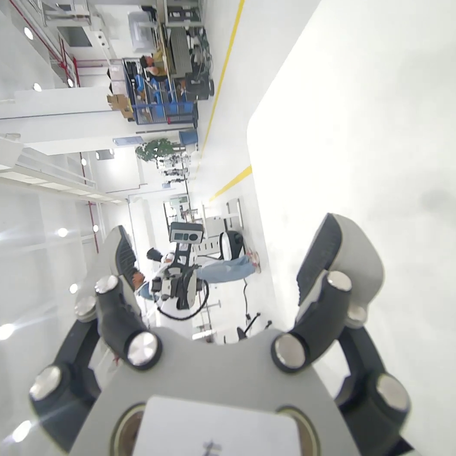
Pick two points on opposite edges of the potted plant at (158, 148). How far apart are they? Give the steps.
True size ≈ 101.5 cm
Edges: (136, 155), (172, 144)
Size in pixels = sqrt((172 - 136)^2 + (155 - 144)^2) = 38 px
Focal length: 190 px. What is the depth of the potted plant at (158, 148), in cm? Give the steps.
Distance from the camera = focal length * true size / size in pixels = 190 * 101.5 / 38 = 507.5 cm
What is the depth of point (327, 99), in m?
0.281
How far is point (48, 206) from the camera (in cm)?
466.9
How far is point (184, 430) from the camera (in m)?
0.045
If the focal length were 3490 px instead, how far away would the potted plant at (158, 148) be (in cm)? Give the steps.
Distance from the camera = focal length * true size / size in pixels = 3490 * 101.5 / 38 = 9322.0 cm
